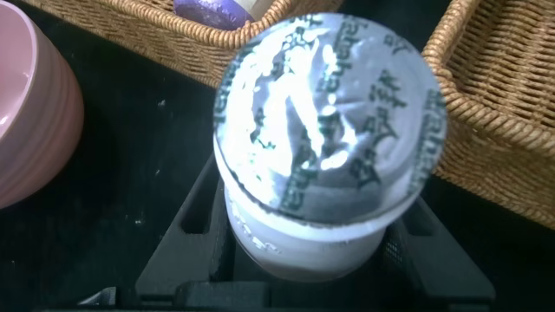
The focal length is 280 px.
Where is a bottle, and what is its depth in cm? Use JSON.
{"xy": [330, 121], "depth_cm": 5.2}
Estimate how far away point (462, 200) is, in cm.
15.8
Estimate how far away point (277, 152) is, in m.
0.053
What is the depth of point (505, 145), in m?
0.110
